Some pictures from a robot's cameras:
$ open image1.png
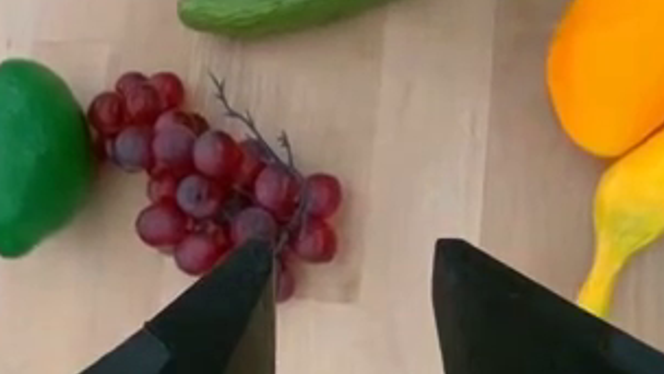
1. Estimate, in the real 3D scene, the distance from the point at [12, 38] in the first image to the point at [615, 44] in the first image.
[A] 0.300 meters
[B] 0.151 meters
A
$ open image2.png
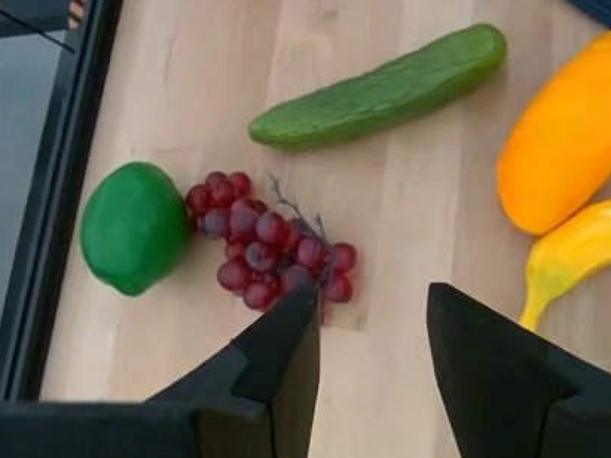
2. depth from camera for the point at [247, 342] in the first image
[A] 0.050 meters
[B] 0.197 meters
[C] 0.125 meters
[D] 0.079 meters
D
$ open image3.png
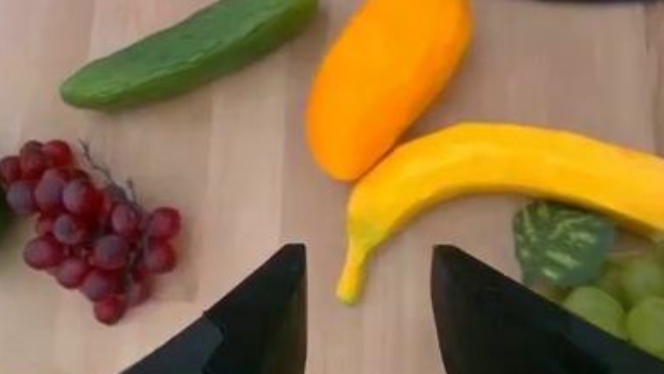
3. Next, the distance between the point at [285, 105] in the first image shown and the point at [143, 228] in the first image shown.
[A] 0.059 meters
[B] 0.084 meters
B
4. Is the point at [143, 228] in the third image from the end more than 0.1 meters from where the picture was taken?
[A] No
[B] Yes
B
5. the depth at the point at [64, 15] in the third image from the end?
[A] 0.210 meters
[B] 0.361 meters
B
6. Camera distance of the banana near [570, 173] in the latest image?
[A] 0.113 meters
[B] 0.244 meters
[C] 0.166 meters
B
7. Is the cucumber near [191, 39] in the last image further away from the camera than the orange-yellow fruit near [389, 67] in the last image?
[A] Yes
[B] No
A
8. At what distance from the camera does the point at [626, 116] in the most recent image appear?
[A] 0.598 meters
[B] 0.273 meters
B
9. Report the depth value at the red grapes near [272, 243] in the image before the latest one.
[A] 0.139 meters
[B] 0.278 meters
B
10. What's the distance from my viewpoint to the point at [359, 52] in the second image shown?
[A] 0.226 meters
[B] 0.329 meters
B
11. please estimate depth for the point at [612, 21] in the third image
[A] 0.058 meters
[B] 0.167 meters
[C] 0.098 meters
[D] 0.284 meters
D
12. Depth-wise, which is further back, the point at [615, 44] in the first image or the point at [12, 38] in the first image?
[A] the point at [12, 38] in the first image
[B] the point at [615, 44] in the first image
A
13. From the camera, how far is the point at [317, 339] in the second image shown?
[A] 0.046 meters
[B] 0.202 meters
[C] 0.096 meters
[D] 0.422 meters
C
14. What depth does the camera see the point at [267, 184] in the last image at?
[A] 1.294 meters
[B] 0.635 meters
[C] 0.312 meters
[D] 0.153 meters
C
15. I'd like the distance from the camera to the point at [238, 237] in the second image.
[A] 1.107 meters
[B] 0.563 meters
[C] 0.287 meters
C
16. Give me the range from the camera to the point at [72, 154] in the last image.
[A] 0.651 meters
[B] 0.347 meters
B
